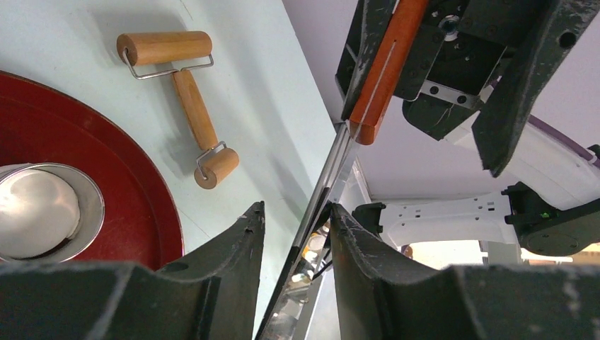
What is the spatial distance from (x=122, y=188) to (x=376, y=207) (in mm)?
409

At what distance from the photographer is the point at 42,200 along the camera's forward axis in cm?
22.8

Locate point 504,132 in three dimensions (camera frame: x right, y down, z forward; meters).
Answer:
(0.099, -0.018, 0.148)

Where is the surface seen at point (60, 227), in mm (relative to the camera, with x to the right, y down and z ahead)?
(-190, 44, 236)

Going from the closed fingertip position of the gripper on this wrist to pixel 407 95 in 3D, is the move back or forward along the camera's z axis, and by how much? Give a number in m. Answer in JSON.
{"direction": "forward", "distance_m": 0.066}

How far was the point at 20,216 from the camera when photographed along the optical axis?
216 mm

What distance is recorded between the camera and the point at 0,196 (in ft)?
0.682

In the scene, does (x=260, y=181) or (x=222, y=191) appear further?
(x=260, y=181)

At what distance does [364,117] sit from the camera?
0.149 meters

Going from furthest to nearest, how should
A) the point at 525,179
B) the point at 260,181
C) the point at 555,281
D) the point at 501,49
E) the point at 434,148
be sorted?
the point at 434,148 → the point at 260,181 → the point at 525,179 → the point at 501,49 → the point at 555,281

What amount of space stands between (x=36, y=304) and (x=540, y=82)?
0.200m

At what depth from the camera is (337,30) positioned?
62.2 cm

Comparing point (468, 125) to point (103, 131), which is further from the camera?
point (468, 125)

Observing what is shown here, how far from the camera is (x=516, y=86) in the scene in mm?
154

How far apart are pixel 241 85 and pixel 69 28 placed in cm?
22.3

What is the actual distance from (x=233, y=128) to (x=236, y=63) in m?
0.099

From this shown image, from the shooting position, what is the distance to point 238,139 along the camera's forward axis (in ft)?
1.442

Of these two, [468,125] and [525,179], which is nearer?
[468,125]

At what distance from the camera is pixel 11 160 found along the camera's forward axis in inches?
8.62

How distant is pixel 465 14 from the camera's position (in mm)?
185

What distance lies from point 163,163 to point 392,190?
0.732m

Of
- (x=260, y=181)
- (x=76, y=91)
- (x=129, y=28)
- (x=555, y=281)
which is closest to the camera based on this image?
(x=555, y=281)

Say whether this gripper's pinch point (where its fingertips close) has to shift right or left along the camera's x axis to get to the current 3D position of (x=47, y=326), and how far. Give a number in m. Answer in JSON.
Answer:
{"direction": "left", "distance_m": 0.024}

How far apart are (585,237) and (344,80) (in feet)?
1.185

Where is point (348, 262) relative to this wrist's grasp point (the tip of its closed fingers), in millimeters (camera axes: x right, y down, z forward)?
(16, 9, -55)

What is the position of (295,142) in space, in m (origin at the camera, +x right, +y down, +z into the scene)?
(-0.013, -0.054, 0.579)

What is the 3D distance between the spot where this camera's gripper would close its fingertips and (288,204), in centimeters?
40.0
